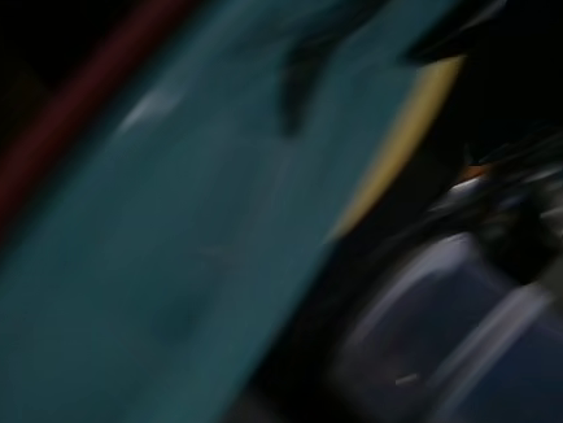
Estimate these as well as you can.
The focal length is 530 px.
The distance from the camera to the teal plate @ [155, 249] is 84 millimeters.
Between the spot at [3, 261] and the spot at [280, 103], the one that lies farther from the camera is the spot at [280, 103].
The depth of the spot at [282, 91] is 94 millimeters.
In camera coordinates, the spot at [64, 248] has a depth of 72 millimeters.
In camera coordinates, the spot at [113, 274] has a depth of 80 millimeters.
The distance from the camera to the spot at [182, 134] is 81 millimeters.
The 3D distance between the teal plate @ [155, 249] and the spot at [182, 134] comes to 19 millimeters.
